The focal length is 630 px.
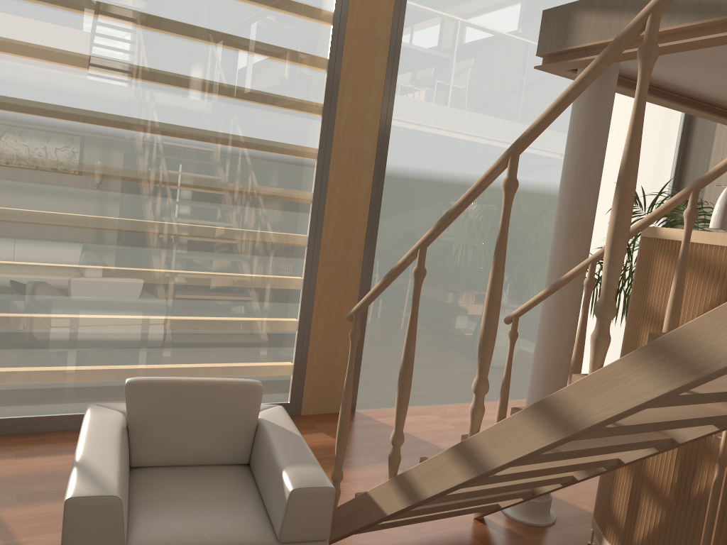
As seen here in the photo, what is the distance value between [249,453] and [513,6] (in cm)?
405

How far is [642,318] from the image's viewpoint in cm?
290

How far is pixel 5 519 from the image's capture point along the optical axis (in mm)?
2806

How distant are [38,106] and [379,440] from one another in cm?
293

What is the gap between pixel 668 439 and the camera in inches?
94.0

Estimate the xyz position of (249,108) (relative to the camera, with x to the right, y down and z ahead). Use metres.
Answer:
(-0.74, -1.06, 4.08)

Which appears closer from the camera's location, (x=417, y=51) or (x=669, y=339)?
(x=669, y=339)

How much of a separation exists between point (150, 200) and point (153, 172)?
0.17 m

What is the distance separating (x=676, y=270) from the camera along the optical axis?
244cm

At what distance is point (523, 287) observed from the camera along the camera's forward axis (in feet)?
18.1

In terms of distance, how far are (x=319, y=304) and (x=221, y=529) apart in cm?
243

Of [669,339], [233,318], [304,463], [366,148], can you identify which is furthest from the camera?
[366,148]

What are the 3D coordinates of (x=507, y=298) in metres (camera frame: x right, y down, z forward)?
(1.25, 0.22, 5.46)

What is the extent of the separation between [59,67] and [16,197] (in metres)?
0.76

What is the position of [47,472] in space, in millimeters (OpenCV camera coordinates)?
(-1649, 1042, 3282)

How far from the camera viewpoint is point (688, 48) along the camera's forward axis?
2669 mm

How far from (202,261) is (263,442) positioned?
1.77m

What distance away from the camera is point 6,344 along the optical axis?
3.60 m

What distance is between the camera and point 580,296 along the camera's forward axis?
3.30m

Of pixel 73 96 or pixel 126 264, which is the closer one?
pixel 73 96

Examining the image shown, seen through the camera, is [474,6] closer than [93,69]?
No

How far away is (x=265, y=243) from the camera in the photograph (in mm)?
4276

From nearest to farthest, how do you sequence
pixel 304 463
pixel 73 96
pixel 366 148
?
pixel 304 463
pixel 73 96
pixel 366 148
